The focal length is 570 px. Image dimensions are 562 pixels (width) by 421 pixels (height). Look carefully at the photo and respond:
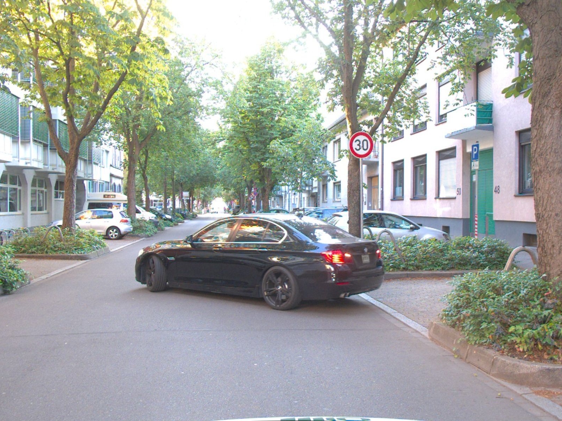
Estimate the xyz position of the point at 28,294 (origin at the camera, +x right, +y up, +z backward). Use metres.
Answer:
(-4.72, -1.50, -10.75)

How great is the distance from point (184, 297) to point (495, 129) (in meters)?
13.2

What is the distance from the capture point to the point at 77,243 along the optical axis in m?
18.1

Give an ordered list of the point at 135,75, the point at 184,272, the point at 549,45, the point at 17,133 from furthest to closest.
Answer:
the point at 17,133 → the point at 135,75 → the point at 184,272 → the point at 549,45

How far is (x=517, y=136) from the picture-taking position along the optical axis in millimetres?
17588

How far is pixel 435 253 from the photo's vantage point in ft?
42.7

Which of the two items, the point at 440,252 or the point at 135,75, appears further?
the point at 135,75

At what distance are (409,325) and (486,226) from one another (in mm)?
13725

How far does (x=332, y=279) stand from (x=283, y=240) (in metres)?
1.07

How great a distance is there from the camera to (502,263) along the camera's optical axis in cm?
1302

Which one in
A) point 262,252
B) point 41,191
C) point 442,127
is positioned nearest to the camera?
point 262,252

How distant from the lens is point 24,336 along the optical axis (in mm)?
7008

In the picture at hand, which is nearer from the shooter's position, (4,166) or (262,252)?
(262,252)

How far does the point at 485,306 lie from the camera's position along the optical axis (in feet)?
20.6

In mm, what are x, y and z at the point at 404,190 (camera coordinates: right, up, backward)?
(6308, 978, -28795)

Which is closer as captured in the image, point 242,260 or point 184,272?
point 242,260

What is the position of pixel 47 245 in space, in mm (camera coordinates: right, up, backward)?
(-7269, -1045, -17841)

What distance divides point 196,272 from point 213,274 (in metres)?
0.43

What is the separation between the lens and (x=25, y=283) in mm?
11221

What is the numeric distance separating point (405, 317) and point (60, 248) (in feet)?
42.3

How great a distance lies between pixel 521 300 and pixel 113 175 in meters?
54.0

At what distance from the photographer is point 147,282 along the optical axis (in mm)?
10769

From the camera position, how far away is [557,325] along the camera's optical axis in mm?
5308
